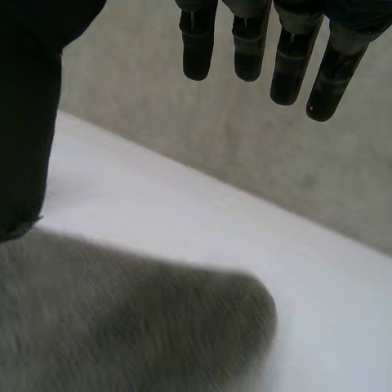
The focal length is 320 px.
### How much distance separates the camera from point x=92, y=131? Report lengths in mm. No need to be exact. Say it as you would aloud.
Seven hundred seventy-five millimetres.

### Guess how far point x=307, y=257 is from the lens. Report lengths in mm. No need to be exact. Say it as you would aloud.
Four hundred seventy-six millimetres.

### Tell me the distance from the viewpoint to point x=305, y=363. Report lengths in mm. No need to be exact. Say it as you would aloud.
Two hundred seventy-one millimetres.

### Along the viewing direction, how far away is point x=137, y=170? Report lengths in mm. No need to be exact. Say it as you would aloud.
Six hundred four millimetres.

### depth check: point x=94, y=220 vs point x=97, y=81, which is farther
Point x=97, y=81.

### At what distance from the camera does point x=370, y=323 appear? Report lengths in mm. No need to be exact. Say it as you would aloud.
Three hundred fifty-eight millimetres.

